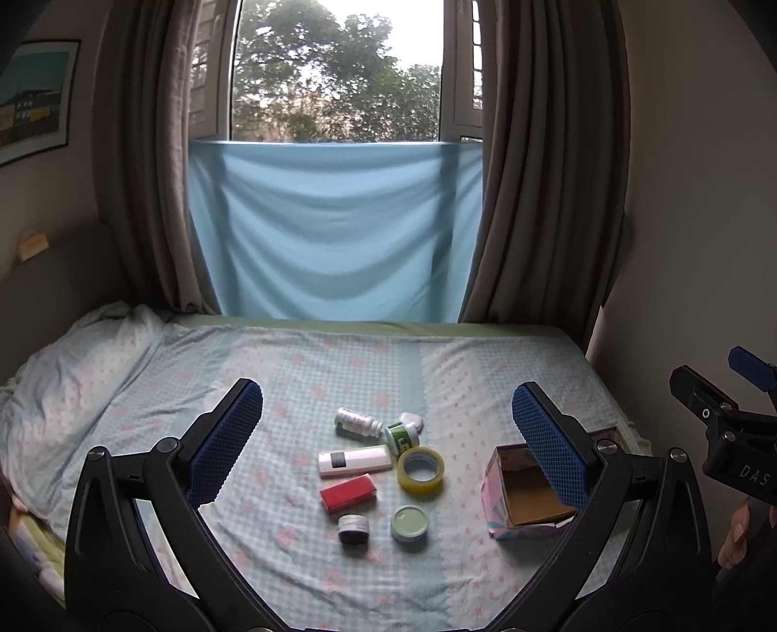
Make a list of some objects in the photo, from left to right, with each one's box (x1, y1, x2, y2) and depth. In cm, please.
blue cloth: [188, 141, 482, 322], 112.4 cm
red box: [320, 474, 376, 514], 46.6 cm
white bottle: [335, 407, 383, 438], 62.6 cm
small jar: [338, 514, 370, 544], 39.9 cm
light green round container: [390, 505, 430, 543], 41.9 cm
yellow tape roll: [397, 447, 445, 494], 56.5 cm
brown curtain: [461, 0, 629, 349], 69.9 cm
pink cardboard box: [481, 427, 626, 540], 46.4 cm

